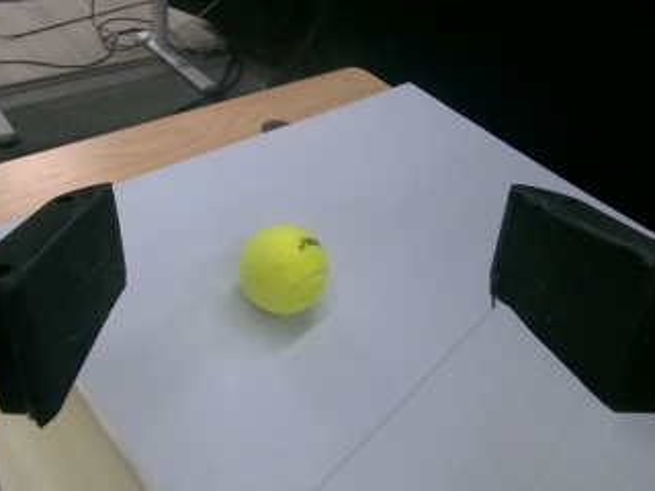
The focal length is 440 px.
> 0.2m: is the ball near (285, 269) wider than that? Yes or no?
no
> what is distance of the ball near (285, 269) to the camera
about 0.301m
